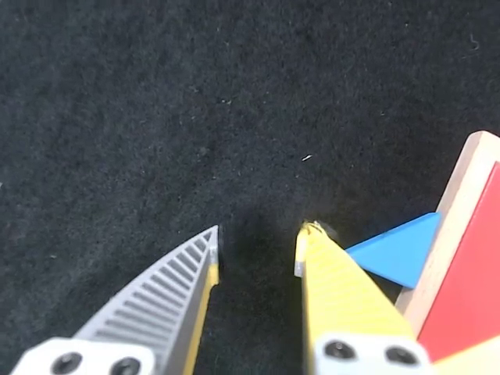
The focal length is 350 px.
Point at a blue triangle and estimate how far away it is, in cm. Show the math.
Location: (394, 249)
Edge pixels: (391, 228), (416, 284)
Apparent size = sqrt((416 - 391)^2 + (284 - 228)^2) = 61 px
Physical size ≈ 2.5 cm
Distance from the camera = focal length * physical size / apparent size = 350 * 2.5 / 61 = 14.3 cm
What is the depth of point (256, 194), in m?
0.15
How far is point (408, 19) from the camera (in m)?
0.16
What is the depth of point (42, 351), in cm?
7.1
